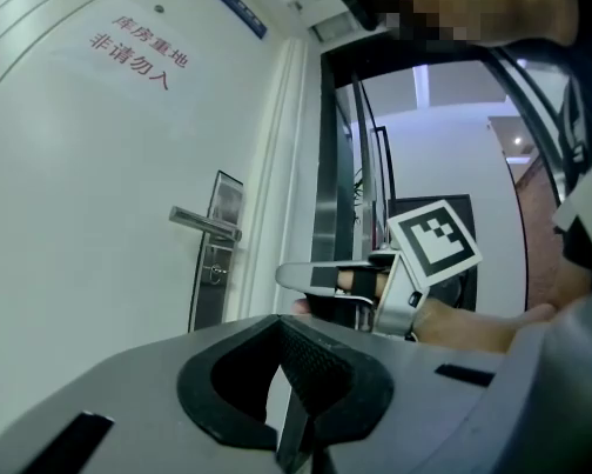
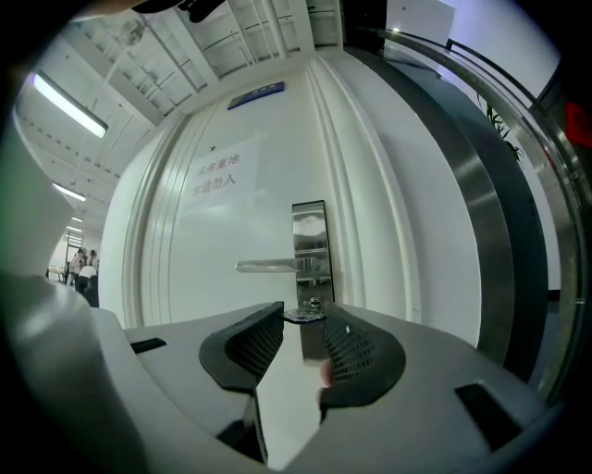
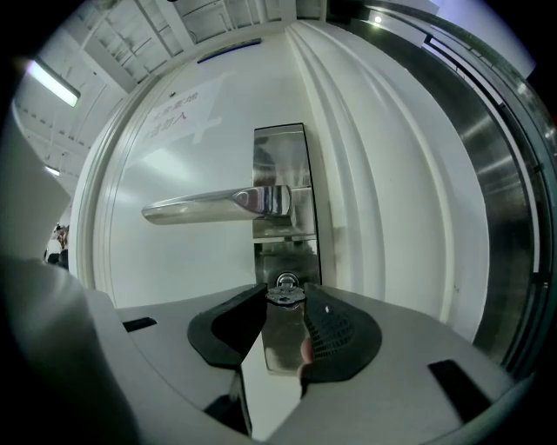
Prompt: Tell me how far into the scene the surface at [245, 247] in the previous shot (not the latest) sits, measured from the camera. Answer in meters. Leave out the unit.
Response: 0.299

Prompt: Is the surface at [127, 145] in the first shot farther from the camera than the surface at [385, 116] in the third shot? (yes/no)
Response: Yes

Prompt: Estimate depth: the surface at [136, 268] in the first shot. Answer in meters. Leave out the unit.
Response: 0.199

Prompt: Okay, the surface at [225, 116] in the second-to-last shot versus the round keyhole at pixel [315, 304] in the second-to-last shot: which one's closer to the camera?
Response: round keyhole at pixel [315, 304] in the second-to-last shot

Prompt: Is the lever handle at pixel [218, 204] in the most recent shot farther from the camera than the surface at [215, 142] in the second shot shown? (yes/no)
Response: No

